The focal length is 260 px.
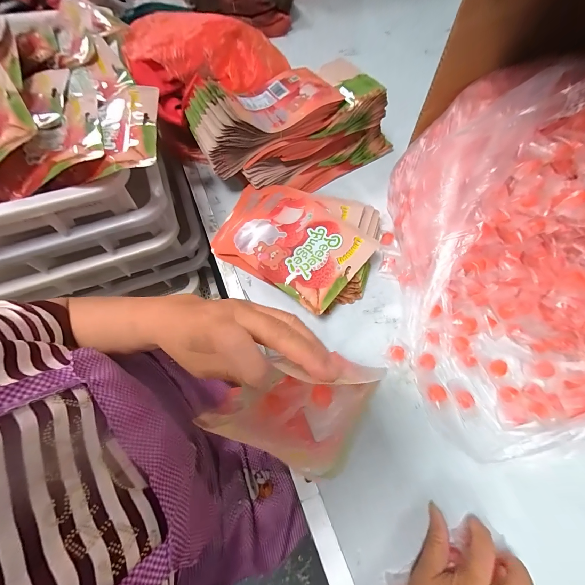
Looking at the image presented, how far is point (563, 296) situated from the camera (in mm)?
371

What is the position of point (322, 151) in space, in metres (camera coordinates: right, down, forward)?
(0.059, -0.273, 0.508)

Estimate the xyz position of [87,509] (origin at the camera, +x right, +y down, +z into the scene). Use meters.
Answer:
(-0.143, 0.151, 0.183)

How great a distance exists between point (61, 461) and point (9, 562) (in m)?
0.050

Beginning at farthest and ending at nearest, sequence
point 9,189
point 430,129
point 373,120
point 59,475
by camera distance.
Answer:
point 373,120 → point 430,129 → point 9,189 → point 59,475

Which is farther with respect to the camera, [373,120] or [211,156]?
[373,120]

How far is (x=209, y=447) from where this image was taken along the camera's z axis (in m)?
0.346

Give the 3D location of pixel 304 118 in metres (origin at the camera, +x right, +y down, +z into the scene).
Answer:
(0.022, -0.307, 0.465)

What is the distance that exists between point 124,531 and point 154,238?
0.391 m

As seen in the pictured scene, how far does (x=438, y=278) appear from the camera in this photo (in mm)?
366

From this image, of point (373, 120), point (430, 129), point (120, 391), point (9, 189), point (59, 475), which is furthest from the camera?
point (373, 120)

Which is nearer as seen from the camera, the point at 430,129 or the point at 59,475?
the point at 59,475

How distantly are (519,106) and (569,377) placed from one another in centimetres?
35.1

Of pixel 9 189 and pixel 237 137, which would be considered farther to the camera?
pixel 237 137

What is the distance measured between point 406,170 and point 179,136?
0.435 meters

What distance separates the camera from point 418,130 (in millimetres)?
455

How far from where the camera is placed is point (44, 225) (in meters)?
0.366

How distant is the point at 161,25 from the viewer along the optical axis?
1.694ft

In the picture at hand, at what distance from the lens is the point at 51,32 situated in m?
0.443

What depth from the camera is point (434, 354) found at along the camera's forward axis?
14.44 inches

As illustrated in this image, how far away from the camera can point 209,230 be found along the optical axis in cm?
49.4

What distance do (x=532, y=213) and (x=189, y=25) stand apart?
68.4cm

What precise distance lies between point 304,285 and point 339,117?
1.079 ft
